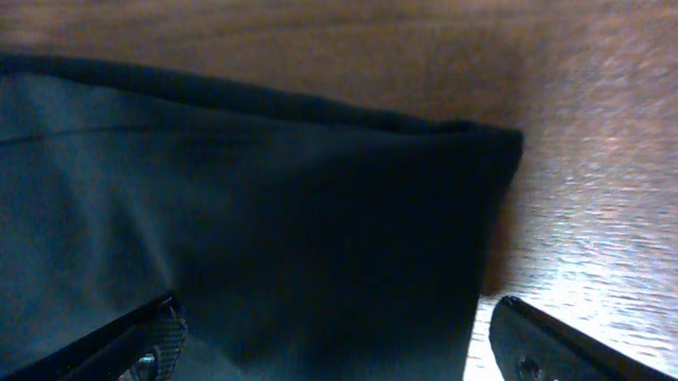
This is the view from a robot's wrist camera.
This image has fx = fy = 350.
(1) Along the direction of approach, how far does the black garment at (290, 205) lie ahead of the tips?
[1] 31 mm
[2] 19 mm
[3] 49 mm
Solution: [1]
(2) How should I move — left/right, up/down — so the gripper aims at the black garment?
Solution: Left 15 mm; up 18 mm
